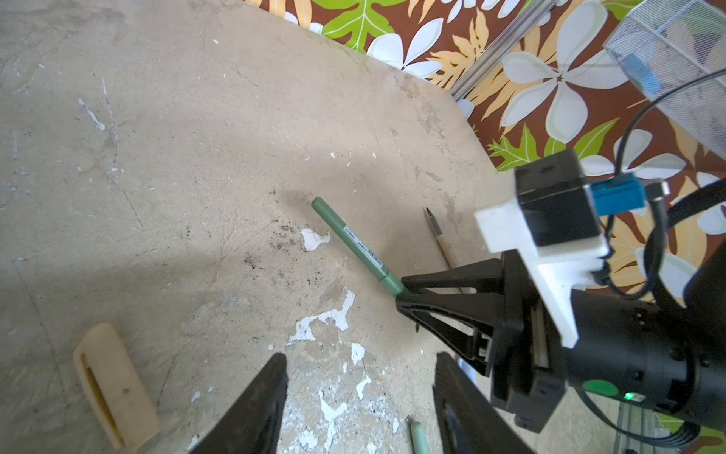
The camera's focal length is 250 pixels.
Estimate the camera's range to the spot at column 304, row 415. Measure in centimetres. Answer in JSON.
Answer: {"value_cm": 16.9}
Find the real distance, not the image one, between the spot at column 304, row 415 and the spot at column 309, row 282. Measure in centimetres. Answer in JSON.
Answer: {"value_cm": 8.5}
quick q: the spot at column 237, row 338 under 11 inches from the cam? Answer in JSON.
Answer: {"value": true}
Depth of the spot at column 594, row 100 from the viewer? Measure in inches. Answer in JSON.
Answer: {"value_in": 20.8}
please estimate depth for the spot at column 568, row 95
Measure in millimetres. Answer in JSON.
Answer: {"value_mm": 560}
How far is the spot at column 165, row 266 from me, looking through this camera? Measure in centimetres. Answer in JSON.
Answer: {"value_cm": 16.1}
